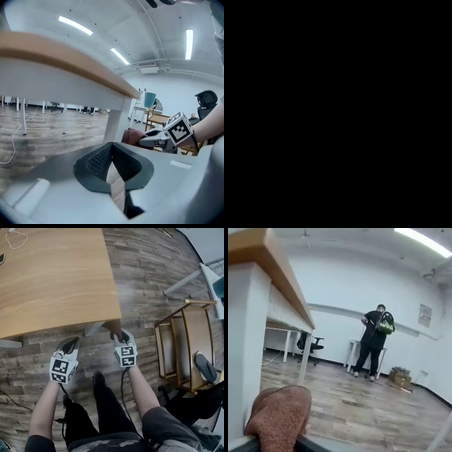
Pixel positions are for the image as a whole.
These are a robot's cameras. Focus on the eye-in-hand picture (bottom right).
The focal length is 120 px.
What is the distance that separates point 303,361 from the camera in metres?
1.20

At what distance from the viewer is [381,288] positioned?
11.436 ft

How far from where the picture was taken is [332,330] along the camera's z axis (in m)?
3.44

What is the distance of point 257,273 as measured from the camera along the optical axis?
0.367ft

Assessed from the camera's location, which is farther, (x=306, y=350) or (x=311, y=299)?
(x=311, y=299)

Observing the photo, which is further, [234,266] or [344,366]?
[344,366]

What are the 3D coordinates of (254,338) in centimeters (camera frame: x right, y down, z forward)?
(-9.6, -0.7, 12.3)

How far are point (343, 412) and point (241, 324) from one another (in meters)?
1.29

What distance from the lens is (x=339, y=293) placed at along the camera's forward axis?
3351mm

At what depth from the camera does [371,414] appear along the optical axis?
4.267 feet

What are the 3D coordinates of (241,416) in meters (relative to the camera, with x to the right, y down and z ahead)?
(-0.116, 0.095, 0.100)

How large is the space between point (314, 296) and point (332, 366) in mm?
1862

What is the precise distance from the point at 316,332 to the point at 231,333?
3327 millimetres

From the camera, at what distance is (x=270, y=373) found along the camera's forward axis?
5.206 ft

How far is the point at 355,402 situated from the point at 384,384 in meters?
1.57

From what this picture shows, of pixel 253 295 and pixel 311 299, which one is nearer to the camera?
pixel 253 295

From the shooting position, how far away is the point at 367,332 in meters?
2.75
